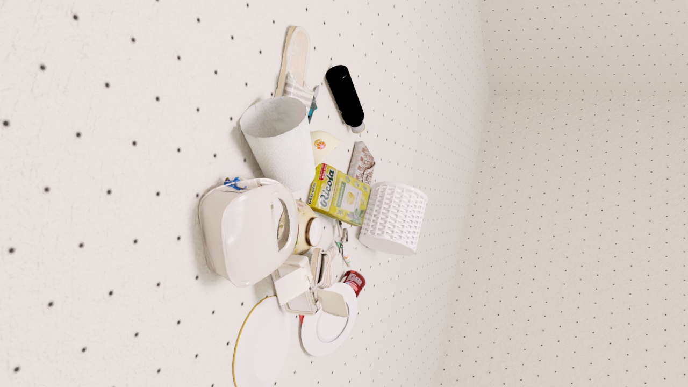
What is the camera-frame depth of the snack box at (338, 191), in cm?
129.6
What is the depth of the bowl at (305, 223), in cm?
118.2
